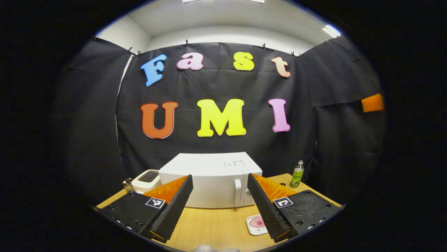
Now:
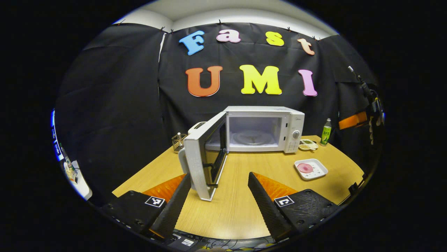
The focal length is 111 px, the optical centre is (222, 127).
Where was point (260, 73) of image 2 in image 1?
[221, 110]
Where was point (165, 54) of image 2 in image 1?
[125, 83]
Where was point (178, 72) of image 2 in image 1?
[134, 106]
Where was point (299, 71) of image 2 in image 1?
[270, 102]
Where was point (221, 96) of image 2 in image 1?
[176, 138]
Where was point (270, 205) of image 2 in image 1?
on the gripper
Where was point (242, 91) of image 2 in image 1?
[198, 133]
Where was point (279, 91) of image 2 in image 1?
[243, 131]
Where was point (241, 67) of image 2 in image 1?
[198, 103]
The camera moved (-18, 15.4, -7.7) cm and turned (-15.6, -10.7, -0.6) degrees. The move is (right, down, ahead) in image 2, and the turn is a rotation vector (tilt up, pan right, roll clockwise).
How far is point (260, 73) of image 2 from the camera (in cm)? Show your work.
In image 1: (221, 110)
Lens distortion: too large to triangulate
Depth ≈ 77.6 cm
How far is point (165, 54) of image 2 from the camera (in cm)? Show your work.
In image 1: (125, 83)
Lens distortion: too large to triangulate
Depth ≈ 72.2 cm
